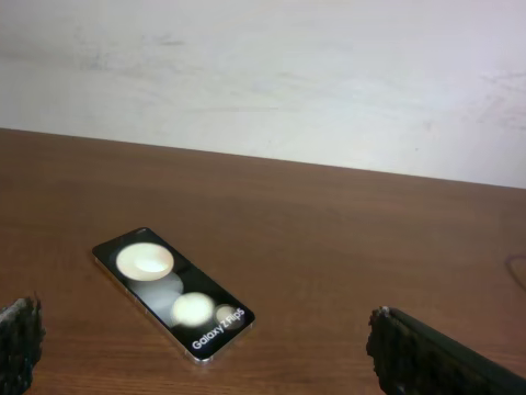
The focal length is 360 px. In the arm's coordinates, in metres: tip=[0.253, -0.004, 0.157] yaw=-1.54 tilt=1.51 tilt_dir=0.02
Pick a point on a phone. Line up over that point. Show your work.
Phone: at (204, 318)
Going straight down, the gripper lands: below the image
Error right in the image ≈ 0.011 m
Error up in the image ≈ 0.148 m
Image right, in the arm's axes = (cos(yaw), sin(yaw)) = (cos(-1.54), sin(-1.54)) = (0.031, -1.000)
Image up, in the arm's axes = (-sin(yaw), cos(yaw)) = (1.000, 0.031)
Move = error right × image right + error up × image up = 0.011 × (0.031, -1.000) + 0.148 × (1.000, 0.031) = (0.148, -0.006) m
Target = tip + move = (0.253, -0.004) + (0.148, -0.006) = (0.401, -0.010) m
Length of the move = √(0.148² + (-0.006)²) = 0.148 m
Lined up already (within 0.02 m)? 0.148 ≥ 0.02, so no
